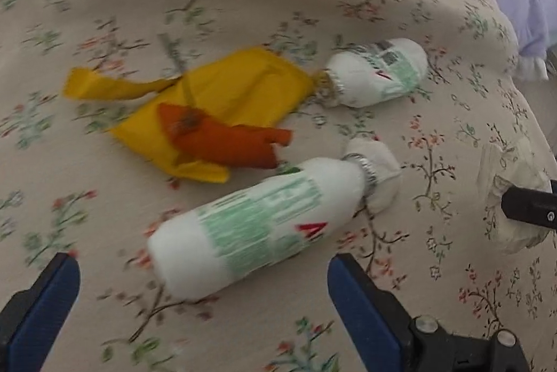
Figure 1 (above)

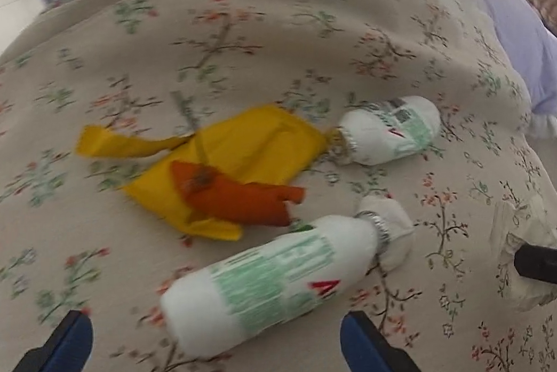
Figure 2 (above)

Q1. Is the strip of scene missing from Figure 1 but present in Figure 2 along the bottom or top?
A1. top

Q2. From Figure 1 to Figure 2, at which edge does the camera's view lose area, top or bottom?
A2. bottom

